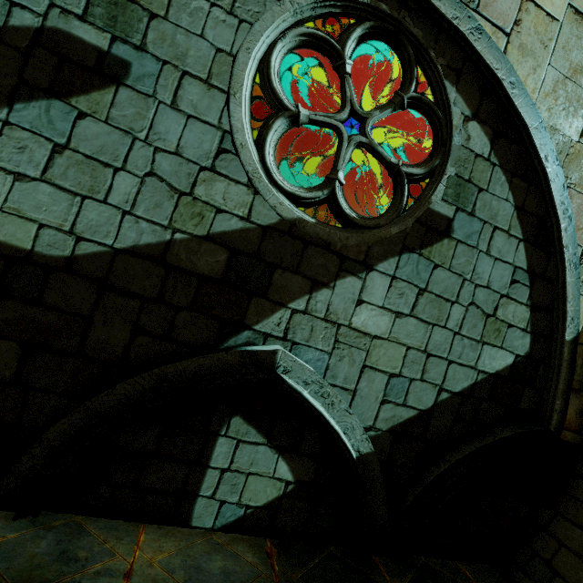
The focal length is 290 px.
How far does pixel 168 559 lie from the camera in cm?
280

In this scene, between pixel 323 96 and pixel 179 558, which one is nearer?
pixel 179 558

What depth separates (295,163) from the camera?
9328 mm

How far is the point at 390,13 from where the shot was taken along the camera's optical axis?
11.6 ft

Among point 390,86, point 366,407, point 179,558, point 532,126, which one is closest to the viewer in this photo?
point 179,558

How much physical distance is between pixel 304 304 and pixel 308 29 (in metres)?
3.19

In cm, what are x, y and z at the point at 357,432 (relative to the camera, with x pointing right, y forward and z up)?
(81, 357, -172)

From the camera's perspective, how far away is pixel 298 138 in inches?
367

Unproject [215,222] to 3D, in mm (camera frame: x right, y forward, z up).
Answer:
(-837, 3209, 757)

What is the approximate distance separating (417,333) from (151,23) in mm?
4616

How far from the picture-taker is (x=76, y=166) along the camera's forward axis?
287 cm

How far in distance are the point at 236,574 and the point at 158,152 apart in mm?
4328

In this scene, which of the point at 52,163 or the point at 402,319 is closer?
the point at 52,163

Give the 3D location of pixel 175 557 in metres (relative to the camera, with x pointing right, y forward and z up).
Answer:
(-1.14, 2.85, -2.60)

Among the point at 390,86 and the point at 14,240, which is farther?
the point at 390,86

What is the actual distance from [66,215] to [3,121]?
97 cm

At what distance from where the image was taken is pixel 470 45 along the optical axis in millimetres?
3721

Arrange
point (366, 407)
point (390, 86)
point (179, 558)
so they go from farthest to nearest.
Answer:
point (390, 86) → point (366, 407) → point (179, 558)

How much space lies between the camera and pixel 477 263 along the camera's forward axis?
13.4 ft

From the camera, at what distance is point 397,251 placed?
3756 millimetres

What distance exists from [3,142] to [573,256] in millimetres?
7153

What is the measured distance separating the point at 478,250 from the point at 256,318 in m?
3.22

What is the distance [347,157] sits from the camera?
364cm
